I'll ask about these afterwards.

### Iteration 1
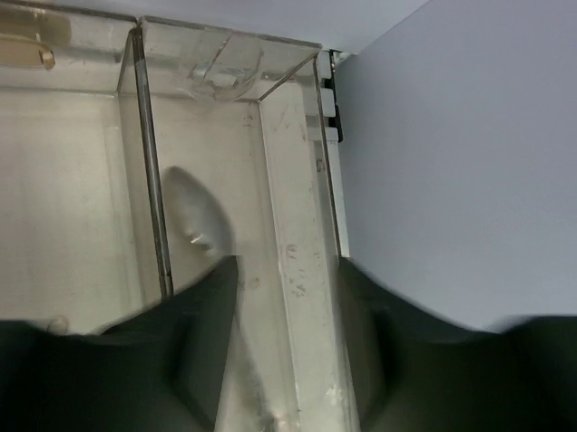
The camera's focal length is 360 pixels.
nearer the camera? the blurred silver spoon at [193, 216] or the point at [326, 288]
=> The blurred silver spoon at [193, 216]
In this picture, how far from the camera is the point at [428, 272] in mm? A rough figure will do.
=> 226 mm
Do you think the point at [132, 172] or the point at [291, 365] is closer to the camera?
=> The point at [132, 172]
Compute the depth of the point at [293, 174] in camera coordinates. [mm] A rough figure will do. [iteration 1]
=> 223 mm

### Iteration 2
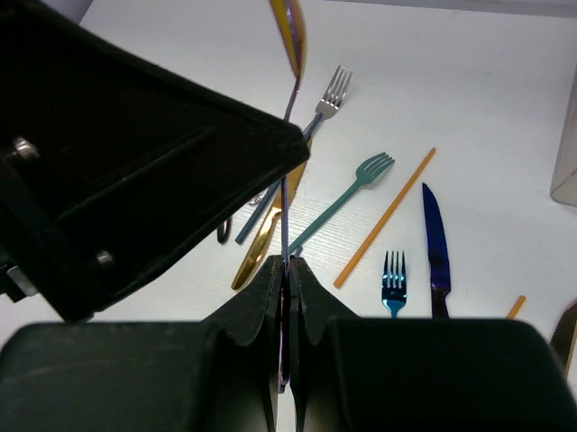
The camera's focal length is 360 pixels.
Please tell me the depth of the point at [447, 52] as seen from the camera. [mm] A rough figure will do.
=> 430 mm
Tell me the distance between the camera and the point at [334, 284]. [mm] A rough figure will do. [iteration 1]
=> 239 mm

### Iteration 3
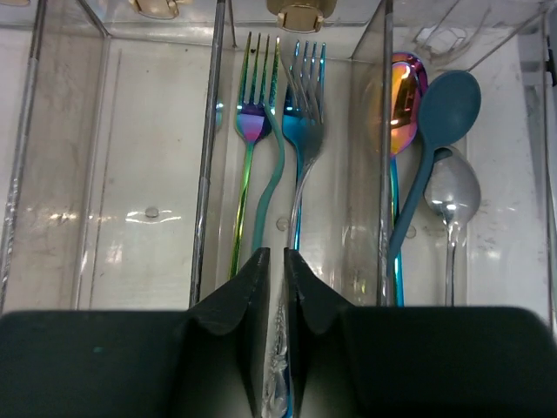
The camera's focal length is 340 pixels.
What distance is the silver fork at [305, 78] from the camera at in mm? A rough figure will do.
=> 212 mm
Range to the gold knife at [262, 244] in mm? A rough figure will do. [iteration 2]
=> 403 mm
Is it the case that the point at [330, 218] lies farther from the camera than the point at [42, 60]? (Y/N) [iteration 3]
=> Y
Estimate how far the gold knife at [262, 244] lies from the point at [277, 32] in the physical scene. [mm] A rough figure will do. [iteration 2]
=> 310 mm
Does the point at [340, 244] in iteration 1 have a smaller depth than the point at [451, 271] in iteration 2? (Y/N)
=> Y
